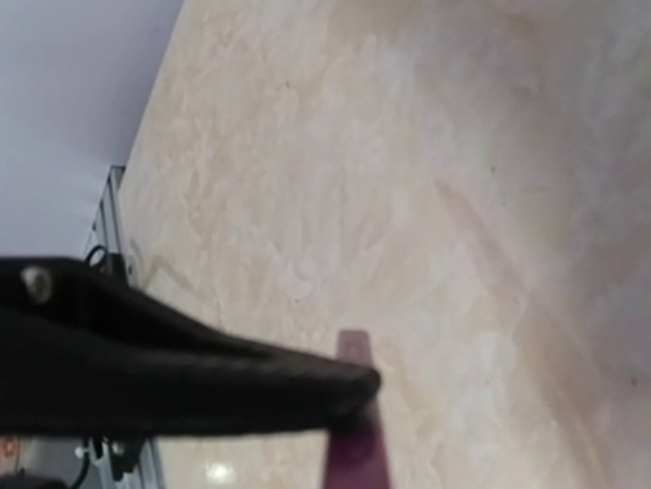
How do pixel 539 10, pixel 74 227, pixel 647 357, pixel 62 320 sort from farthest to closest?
pixel 74 227
pixel 539 10
pixel 647 357
pixel 62 320

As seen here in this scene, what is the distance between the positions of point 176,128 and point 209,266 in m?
0.153

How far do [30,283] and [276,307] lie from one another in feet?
0.836

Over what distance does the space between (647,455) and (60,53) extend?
0.624m

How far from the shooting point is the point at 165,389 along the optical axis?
96 mm

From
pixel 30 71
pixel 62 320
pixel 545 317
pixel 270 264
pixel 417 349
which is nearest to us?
pixel 62 320

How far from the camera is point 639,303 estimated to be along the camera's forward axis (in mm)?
195

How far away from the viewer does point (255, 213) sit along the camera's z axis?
1.394ft

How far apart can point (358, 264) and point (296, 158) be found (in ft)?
0.292

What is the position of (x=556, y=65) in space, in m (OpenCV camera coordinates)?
(0.071, -0.056, 0.235)

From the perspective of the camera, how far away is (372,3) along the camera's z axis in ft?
1.135

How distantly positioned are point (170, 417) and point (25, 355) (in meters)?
0.020

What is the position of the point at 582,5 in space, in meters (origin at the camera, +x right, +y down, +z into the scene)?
(0.078, -0.073, 0.228)

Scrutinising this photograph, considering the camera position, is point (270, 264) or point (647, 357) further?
point (270, 264)

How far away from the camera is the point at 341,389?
9.9cm

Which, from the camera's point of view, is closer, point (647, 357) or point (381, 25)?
point (647, 357)

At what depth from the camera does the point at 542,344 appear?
8.78 inches

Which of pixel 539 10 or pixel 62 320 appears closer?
pixel 62 320

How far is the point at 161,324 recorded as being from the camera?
12.7cm

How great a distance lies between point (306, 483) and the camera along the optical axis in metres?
0.332

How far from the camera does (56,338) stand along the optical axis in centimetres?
9.7

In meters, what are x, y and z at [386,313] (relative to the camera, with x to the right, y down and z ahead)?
(0.023, 0.026, 0.298)

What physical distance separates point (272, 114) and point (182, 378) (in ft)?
1.118
